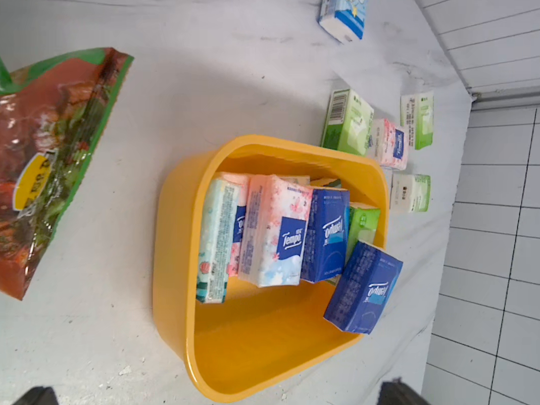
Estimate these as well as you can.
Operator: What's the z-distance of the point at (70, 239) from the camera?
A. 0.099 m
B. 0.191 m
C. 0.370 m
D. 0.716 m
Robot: B
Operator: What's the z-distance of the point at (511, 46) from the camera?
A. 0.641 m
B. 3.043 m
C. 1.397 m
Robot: A
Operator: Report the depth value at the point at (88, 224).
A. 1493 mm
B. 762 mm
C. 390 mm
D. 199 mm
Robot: D
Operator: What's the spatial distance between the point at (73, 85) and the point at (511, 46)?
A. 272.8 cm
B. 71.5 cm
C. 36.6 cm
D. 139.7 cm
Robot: B
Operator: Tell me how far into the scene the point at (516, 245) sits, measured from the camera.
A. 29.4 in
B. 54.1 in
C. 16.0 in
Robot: A
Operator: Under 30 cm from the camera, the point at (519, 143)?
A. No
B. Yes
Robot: A
